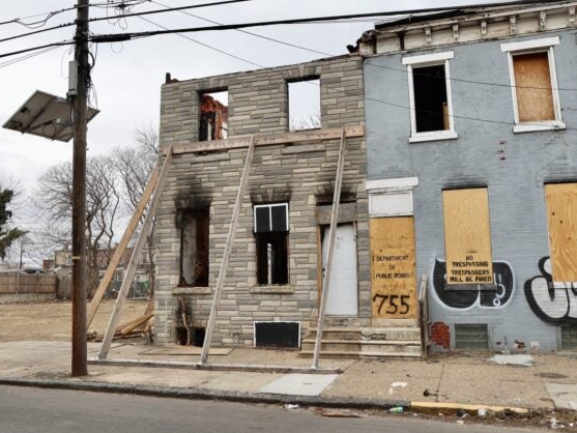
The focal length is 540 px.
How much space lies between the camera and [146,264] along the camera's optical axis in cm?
5781

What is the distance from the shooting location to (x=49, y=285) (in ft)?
122

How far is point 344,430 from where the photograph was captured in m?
6.12

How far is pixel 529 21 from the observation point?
11462 millimetres

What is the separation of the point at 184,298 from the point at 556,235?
8.14 meters

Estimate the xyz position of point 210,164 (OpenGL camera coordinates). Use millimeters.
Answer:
(-1897, 1277, -13192)

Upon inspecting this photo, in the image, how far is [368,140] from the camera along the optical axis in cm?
1222

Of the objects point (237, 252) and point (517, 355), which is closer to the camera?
point (517, 355)

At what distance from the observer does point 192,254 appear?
13.6m

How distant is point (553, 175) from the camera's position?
11.1 metres

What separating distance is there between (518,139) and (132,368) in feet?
29.3

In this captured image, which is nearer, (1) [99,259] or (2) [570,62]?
(2) [570,62]

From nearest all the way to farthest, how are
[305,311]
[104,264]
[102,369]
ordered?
[102,369]
[305,311]
[104,264]

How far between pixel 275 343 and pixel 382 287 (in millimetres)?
2665

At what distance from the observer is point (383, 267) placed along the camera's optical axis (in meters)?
11.8

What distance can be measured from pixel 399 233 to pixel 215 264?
4.26 m

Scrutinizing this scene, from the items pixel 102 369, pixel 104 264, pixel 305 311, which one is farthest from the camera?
pixel 104 264

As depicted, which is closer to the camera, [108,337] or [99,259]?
[108,337]

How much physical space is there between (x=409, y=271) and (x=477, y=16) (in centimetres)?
569

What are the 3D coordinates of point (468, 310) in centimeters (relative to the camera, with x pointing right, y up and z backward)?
(365, -190, -1121)

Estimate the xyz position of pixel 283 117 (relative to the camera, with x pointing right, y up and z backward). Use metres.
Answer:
(-0.13, 2.34, -12.78)

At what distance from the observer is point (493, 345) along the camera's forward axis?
36.2 ft

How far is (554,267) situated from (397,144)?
4.01 m
